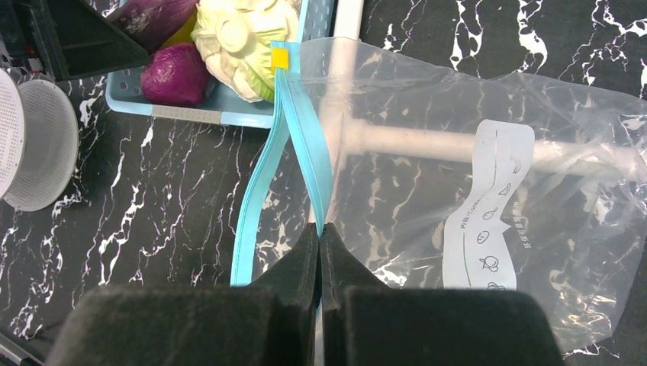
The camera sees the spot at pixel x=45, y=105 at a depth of 0.484 m.
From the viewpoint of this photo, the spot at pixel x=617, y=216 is 0.262 m away.
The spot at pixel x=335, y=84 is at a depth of 0.322 m.
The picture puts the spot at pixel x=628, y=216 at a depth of 0.259 m.
